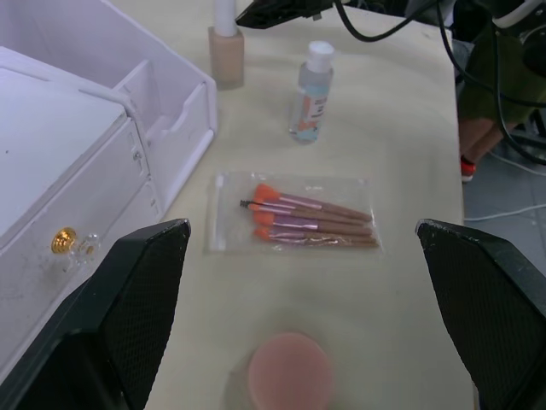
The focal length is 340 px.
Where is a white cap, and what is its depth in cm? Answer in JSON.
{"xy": [321, 50], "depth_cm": 29.9}
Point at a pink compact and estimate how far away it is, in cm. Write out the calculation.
Position in the image: (274, 371)
Edge pixels: (248, 371), (331, 371)
Size in the image = 331 − 248 = 83 px
Real size ≈ 5.4 cm
Depth = focal length × real size / size in the image = 340 × 5.4 / 83 = 22.1 cm
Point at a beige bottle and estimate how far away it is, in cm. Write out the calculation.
Position in the image: (226, 40)
Edge pixels: (209, 44), (243, 44)
Size in the image = 243 − 209 = 34 px
Real size ≈ 3.8 cm
Depth = focal length × real size / size in the image = 340 × 3.8 / 34 = 38.0 cm
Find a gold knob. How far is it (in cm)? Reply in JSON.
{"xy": [65, 238], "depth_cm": 16.6}
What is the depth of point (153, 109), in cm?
32.3
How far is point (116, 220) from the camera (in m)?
0.204
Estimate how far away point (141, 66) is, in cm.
29.0
